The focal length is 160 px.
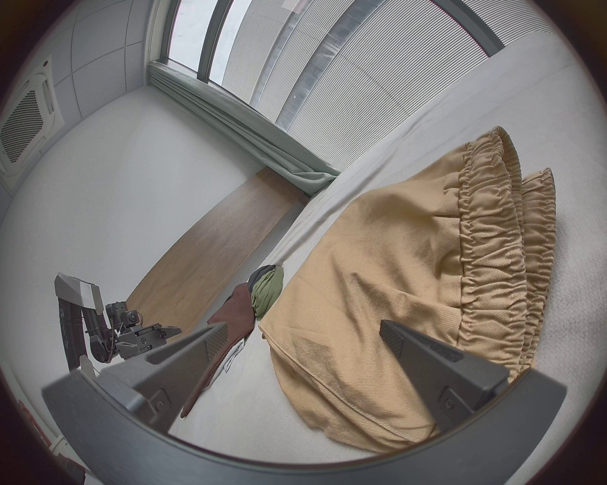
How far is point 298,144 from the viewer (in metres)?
1.025

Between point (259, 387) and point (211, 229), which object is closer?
point (259, 387)

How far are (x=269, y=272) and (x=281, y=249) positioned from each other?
1.009 feet

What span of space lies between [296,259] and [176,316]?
0.765 metres

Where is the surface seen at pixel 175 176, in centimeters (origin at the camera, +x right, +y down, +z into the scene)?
(-90.8, -47.4, 92.7)

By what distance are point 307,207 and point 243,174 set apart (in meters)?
0.595

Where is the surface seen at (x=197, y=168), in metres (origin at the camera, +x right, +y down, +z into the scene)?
(-0.783, -0.555, 1.021)

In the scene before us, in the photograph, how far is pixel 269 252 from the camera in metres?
1.043

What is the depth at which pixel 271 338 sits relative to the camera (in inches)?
5.53

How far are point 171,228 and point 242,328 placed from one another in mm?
856

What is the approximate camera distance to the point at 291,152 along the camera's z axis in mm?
1078

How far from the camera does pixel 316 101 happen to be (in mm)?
818

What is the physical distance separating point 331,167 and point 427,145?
2.988 ft

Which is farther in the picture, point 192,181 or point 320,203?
point 192,181

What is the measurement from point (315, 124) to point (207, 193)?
0.862 m

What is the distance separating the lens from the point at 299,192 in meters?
1.317

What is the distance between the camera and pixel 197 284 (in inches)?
30.84

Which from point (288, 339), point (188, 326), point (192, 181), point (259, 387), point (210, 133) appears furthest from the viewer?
point (210, 133)

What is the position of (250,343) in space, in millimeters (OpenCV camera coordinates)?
(-106, 204, 292)

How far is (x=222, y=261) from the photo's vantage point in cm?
88.8

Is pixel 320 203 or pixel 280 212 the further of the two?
pixel 280 212

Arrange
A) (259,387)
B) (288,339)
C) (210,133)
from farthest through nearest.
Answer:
1. (210,133)
2. (259,387)
3. (288,339)

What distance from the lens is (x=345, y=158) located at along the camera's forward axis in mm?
1025
